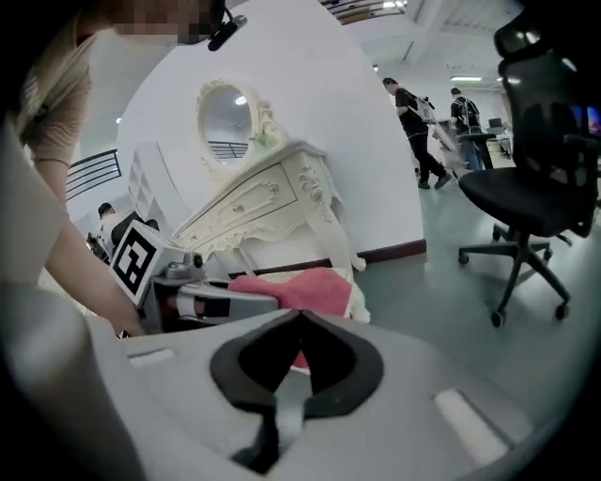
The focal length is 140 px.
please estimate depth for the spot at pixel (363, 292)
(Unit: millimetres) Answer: The spot at pixel (363, 292) sits about 740 mm away.
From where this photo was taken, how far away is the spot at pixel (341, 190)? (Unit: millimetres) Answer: Maybe 775 mm.
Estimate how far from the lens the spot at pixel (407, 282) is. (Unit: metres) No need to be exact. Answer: Its depth is about 0.65 m.
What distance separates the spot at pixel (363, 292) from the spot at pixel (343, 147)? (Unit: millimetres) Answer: 811 mm
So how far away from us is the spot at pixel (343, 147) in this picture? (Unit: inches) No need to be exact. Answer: Around 26 in.
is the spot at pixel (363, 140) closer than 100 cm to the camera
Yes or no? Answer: Yes
